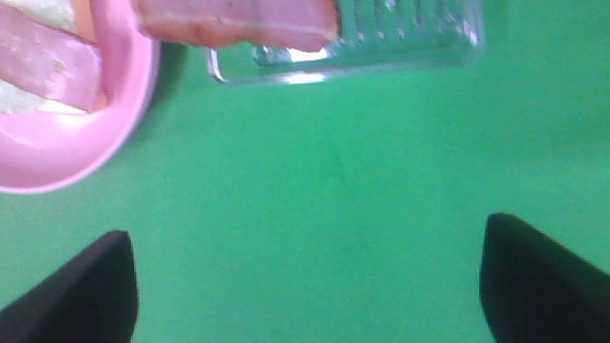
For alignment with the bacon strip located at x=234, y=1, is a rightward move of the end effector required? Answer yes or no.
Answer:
no
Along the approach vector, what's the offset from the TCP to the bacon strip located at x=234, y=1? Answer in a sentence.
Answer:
Measured along the approach axis, the fingertips are short of the bacon strip located at x=234, y=1 by 17.0 cm.
